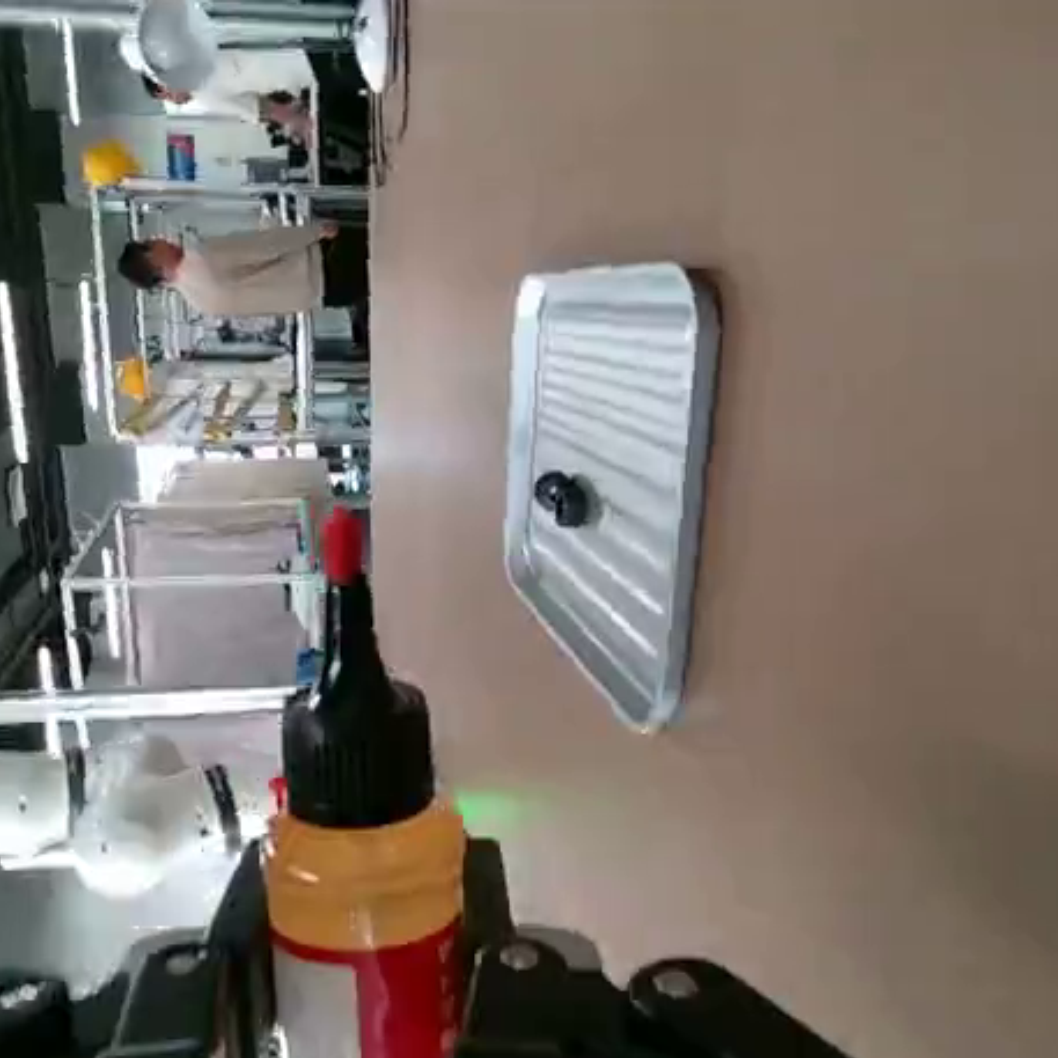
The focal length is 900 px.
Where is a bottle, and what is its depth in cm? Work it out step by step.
Position in the image: (362, 862)
Edge pixels: (285, 810), (454, 810)
Size in pixels = 454 - 285 = 169 px
Actual size ≈ 2.5 cm
Distance = focal length * actual size / size in pixels = 900 * 2.5 / 169 = 13.3 cm
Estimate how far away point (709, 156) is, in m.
0.341
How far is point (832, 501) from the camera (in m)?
0.271
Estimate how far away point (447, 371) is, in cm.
86.9
